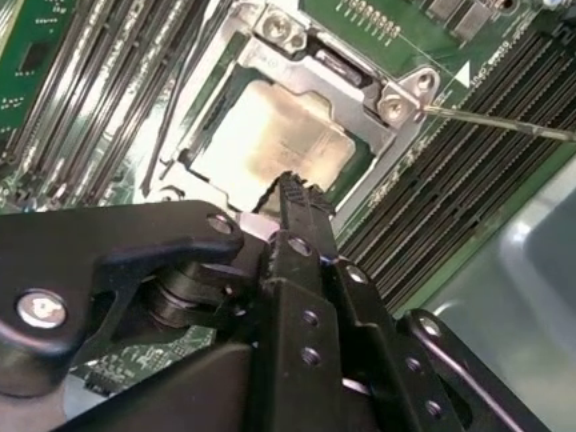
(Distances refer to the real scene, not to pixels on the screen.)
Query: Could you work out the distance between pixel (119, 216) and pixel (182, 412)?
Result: Around 4.2 centimeters.
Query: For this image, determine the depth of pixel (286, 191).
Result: Around 15.8 centimeters.
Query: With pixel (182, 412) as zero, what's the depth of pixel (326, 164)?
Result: Around 11.7 centimeters.
